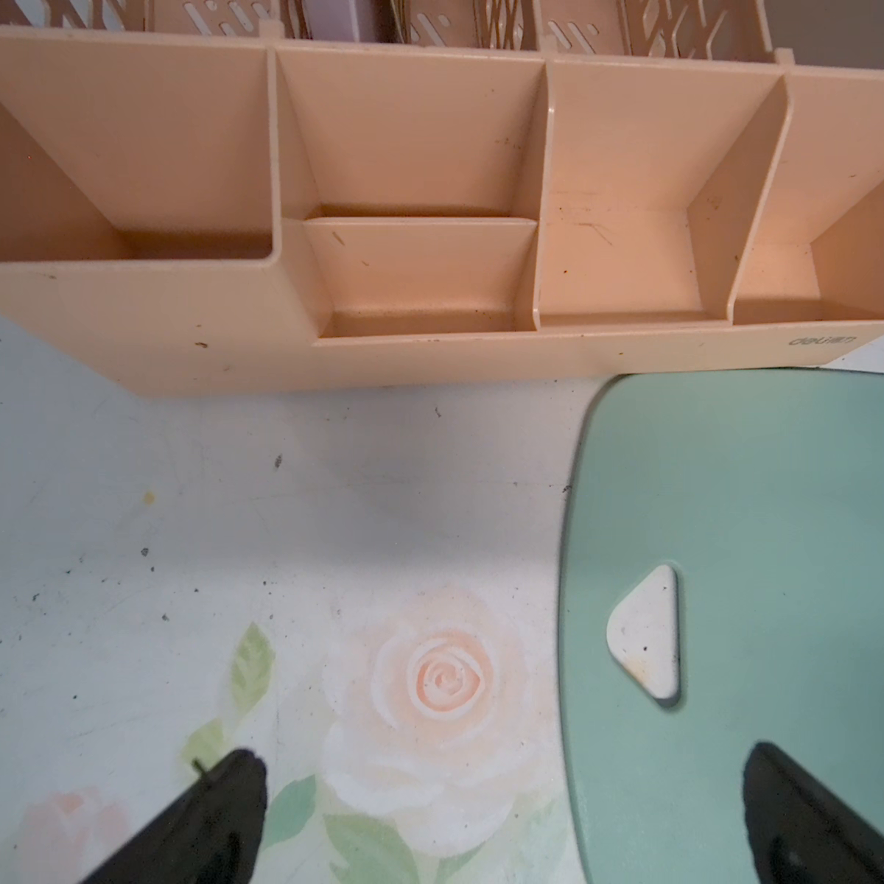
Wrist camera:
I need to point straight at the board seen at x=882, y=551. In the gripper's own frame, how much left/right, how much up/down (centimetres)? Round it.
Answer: 19 centimetres to the right, 6 centimetres down
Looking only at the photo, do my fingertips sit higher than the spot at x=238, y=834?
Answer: yes
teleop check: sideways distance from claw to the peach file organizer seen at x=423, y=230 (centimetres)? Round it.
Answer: 3 centimetres to the left
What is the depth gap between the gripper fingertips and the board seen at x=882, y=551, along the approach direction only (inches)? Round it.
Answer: 5 inches
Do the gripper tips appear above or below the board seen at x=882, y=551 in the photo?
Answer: below
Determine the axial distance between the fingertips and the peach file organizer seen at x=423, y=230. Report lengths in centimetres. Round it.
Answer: 12 centimetres
